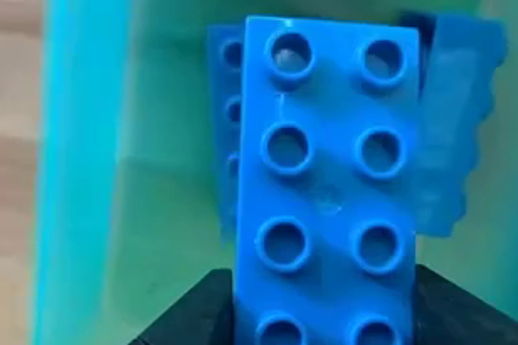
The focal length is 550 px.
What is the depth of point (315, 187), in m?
0.097
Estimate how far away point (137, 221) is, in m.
0.188
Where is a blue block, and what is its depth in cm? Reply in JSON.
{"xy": [332, 73], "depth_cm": 9.9}
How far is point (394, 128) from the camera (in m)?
0.097
